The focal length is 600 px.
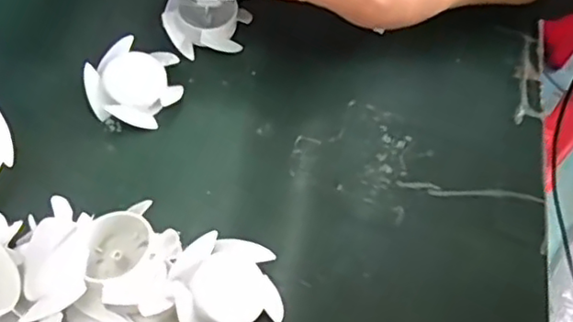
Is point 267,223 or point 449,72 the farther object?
point 449,72

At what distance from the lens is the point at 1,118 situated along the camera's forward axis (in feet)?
0.706

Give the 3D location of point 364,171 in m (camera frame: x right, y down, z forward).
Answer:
(0.033, 0.005, 0.260)

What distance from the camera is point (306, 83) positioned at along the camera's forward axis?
282 mm

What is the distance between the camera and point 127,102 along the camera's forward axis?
255 millimetres

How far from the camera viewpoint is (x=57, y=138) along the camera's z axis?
0.832 feet

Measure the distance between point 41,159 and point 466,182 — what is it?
0.181 m

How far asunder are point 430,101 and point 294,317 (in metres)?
0.122

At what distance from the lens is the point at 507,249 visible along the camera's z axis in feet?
0.830

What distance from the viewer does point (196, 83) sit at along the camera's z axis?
0.276 meters

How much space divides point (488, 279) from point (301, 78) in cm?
11.8

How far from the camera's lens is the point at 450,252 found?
24.8 cm

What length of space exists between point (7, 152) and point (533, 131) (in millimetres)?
225

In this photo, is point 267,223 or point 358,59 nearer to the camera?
point 267,223

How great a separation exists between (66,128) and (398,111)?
0.484 ft

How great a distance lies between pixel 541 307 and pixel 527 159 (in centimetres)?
6.7

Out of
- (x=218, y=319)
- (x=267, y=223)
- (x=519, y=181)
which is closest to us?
(x=218, y=319)

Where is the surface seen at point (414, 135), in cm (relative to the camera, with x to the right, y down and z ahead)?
(5.6, -1.1, 27.4)

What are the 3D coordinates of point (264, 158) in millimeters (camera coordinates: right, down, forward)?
(-9, -1, 260)

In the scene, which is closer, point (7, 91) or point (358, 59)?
point (7, 91)

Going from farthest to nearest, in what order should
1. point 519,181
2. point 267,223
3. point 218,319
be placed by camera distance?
1. point 519,181
2. point 267,223
3. point 218,319

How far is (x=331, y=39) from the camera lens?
29.3 cm

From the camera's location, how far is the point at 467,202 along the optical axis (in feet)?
0.857
